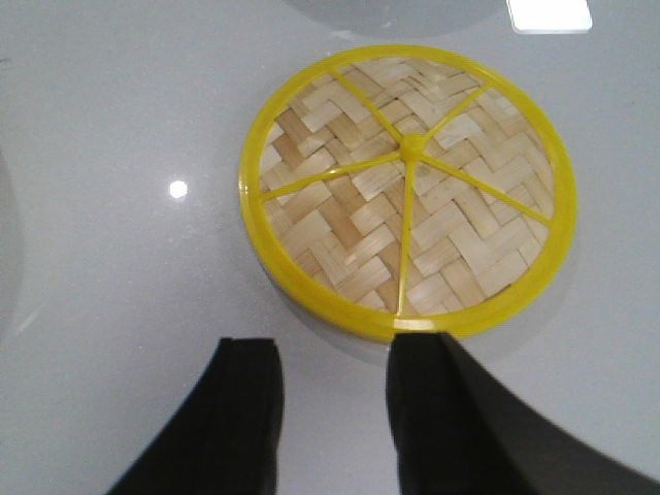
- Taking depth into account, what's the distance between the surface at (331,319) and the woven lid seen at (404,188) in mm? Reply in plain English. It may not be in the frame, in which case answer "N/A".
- approx 89 millimeters
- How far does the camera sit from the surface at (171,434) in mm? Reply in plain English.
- Looks like 81 millimeters.
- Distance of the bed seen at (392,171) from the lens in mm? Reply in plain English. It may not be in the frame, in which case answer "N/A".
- N/A
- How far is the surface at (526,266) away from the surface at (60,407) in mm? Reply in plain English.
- Straight line: 279 millimeters.
